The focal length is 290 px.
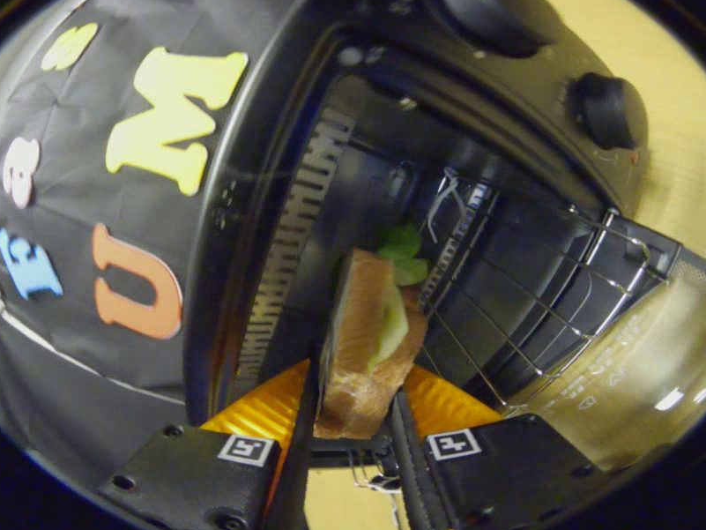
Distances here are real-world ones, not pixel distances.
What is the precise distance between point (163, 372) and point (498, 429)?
2.893ft

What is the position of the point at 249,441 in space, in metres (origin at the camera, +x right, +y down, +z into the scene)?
(-0.030, 0.060, 0.066)

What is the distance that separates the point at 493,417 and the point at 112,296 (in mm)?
830

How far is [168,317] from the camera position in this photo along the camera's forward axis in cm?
58.7

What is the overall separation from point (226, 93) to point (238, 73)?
0.172 feet

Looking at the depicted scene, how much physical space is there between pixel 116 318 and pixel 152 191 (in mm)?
424

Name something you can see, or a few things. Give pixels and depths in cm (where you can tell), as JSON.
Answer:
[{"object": "black cloth booth wall", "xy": [110, 218], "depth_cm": 49.0}, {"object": "light wooden table", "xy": [701, 156]}, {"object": "wire rack", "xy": [524, 298]}, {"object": "black toaster oven", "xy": [480, 103]}, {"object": "sandwich", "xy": [367, 337]}, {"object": "glass door", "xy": [649, 368]}]

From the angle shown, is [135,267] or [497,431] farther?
[135,267]

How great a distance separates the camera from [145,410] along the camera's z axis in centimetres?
62.9

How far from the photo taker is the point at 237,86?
0.420 meters

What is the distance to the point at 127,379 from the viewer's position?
65.5cm

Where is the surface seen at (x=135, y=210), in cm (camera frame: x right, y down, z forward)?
(-47.9, -13.4, 49.3)

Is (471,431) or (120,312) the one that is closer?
(471,431)

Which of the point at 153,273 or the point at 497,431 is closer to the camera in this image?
the point at 497,431

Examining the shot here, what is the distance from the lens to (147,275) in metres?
0.546

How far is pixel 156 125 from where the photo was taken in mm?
431

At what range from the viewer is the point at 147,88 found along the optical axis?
38.9 cm

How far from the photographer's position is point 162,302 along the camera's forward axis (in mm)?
572
